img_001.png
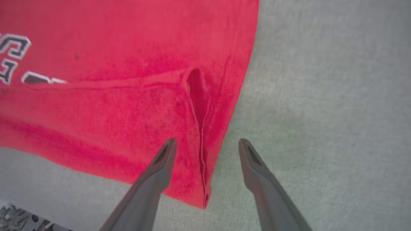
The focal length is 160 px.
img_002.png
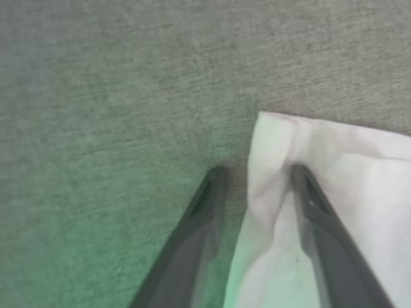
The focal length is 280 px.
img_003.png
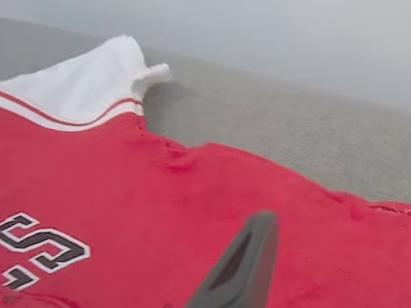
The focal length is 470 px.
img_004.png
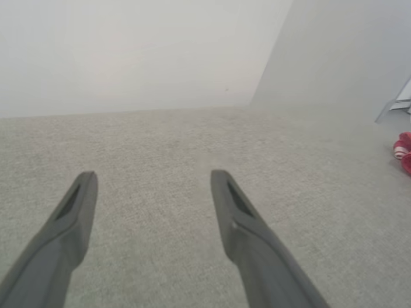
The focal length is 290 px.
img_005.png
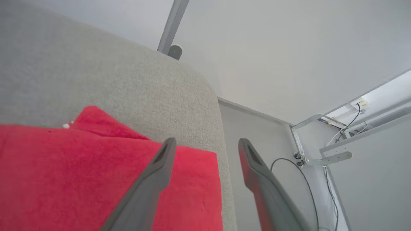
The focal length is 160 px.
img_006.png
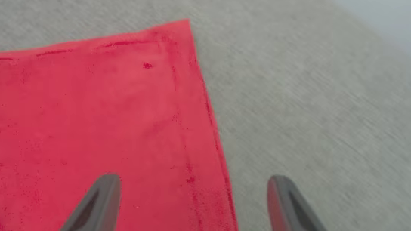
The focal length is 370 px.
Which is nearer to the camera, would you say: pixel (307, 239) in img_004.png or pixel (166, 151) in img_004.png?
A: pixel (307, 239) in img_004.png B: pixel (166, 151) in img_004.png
A: pixel (307, 239) in img_004.png
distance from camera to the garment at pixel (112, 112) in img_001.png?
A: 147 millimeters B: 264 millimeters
A: 147 millimeters
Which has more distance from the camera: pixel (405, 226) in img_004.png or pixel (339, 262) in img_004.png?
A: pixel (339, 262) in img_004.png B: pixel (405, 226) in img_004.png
B: pixel (405, 226) in img_004.png
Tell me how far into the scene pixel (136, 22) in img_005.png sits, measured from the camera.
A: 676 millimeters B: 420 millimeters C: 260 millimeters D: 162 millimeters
B: 420 millimeters
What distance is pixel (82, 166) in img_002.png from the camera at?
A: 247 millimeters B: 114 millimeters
B: 114 millimeters
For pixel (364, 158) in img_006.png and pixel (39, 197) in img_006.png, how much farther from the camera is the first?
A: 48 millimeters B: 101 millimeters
A: 48 millimeters
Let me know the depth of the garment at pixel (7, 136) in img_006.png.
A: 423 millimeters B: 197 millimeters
B: 197 millimeters
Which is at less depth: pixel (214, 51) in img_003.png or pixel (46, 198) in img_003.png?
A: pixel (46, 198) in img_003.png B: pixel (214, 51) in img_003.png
A: pixel (46, 198) in img_003.png
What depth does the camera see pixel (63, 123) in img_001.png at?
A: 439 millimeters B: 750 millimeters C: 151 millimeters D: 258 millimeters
C: 151 millimeters
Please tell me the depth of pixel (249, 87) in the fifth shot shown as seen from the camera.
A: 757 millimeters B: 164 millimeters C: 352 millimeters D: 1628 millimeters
A: 757 millimeters
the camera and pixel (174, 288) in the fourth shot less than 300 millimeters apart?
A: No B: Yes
B: Yes
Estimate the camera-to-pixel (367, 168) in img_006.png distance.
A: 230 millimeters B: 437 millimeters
A: 230 millimeters
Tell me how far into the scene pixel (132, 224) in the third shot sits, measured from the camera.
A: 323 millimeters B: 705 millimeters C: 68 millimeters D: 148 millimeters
A: 323 millimeters
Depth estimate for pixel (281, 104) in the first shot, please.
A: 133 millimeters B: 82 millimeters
A: 133 millimeters
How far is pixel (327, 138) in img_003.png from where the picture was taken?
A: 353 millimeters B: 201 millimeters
A: 353 millimeters
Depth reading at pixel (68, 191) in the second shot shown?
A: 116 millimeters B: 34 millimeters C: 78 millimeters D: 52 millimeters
A: 116 millimeters
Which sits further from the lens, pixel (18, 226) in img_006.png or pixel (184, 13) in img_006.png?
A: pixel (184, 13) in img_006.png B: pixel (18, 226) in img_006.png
A: pixel (184, 13) in img_006.png
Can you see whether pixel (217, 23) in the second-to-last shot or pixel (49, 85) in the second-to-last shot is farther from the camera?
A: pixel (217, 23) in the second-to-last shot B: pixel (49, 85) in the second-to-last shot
A: pixel (217, 23) in the second-to-last shot
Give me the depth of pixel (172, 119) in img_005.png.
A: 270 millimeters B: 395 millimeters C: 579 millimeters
A: 270 millimeters
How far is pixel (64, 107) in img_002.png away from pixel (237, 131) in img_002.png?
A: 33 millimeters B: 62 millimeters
B: 62 millimeters
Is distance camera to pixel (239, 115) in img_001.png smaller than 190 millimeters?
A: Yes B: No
A: Yes
